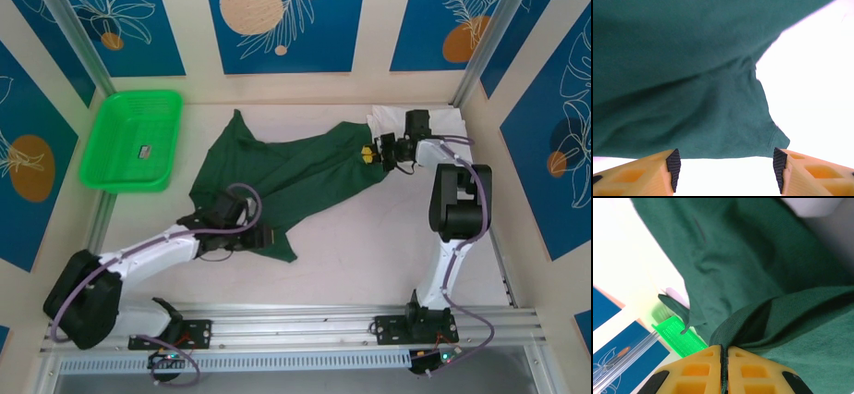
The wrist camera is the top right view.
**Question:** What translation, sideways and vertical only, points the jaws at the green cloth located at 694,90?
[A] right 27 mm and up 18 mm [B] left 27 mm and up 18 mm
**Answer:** B

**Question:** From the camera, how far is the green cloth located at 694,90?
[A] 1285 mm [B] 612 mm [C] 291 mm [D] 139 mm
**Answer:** D

